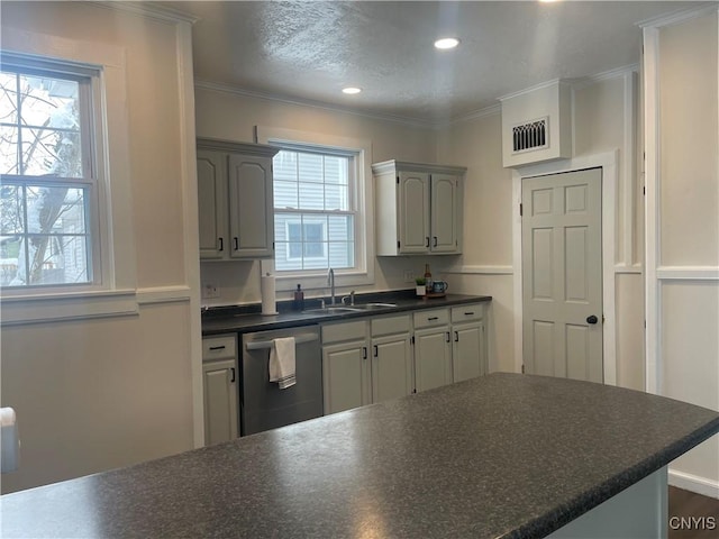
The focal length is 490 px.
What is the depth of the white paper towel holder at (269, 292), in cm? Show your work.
Edges: (267, 274), (269, 315)
Actual size ~ 31.6 cm
Size in the image = sqrt((269 - 267)**2 + (315 - 274)**2) = 41 px
Depth = focal length * actual size / size in the image = 490 * 31.6 / 41 = 377.7 cm
